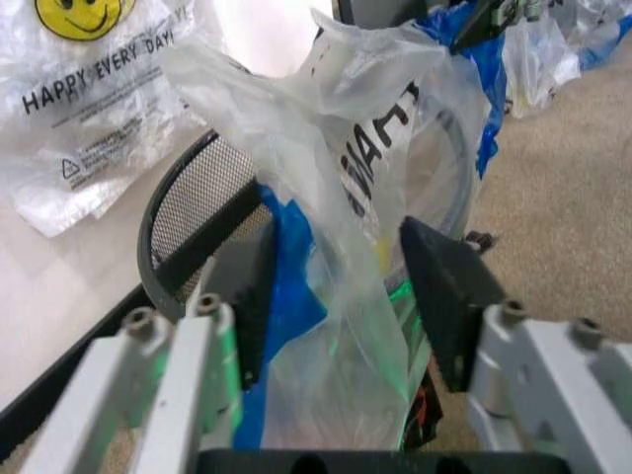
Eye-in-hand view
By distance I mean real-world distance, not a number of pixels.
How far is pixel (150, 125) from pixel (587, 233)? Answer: 65.7 cm
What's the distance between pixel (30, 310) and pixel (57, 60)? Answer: 26.1 cm
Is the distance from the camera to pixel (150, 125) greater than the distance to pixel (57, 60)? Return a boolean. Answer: true
